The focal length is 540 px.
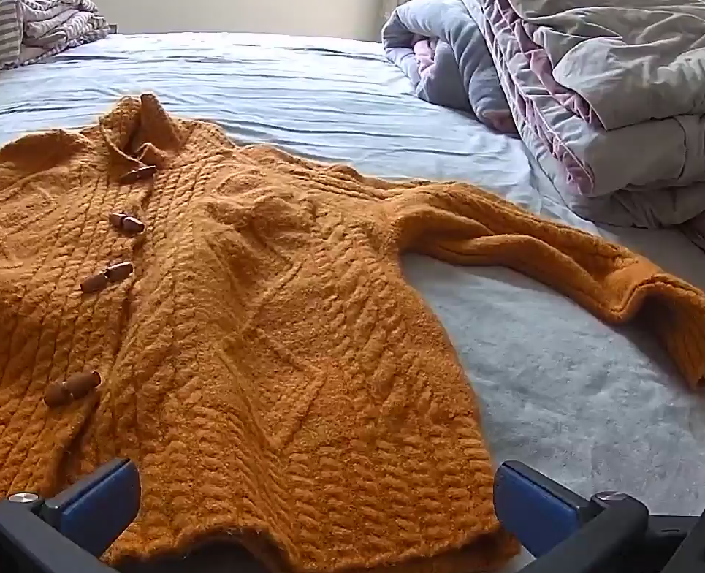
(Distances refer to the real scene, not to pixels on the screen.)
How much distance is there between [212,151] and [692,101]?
0.580 metres

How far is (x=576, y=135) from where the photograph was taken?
60.7cm

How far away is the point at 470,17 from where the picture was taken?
0.999 m

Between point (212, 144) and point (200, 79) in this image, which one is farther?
point (200, 79)

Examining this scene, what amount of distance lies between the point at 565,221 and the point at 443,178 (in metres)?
0.154

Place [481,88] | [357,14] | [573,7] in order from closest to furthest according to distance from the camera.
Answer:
[573,7]
[481,88]
[357,14]

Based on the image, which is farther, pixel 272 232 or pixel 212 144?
pixel 212 144

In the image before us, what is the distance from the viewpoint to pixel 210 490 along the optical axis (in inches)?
7.60

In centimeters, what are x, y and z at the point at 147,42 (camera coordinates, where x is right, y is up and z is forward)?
(-50.2, 62.5, 120.3)

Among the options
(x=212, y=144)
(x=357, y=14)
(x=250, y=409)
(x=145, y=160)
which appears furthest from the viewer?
(x=357, y=14)

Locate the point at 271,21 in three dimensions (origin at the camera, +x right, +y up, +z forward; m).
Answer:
(-0.355, 1.225, 2.272)

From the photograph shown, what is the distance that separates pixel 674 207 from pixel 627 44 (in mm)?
234

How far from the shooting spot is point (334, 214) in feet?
1.559

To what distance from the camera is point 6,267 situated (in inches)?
12.83

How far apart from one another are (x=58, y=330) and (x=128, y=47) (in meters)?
1.117

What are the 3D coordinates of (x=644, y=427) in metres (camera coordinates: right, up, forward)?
(0.203, -0.093, 0.326)

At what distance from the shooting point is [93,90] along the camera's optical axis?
820 mm

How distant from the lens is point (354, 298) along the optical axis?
359mm

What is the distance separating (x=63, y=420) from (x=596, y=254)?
0.451 meters

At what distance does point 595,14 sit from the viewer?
67.7cm

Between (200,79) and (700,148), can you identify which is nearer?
(700,148)

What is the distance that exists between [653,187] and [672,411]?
0.395 meters

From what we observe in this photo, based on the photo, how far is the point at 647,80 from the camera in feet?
1.825
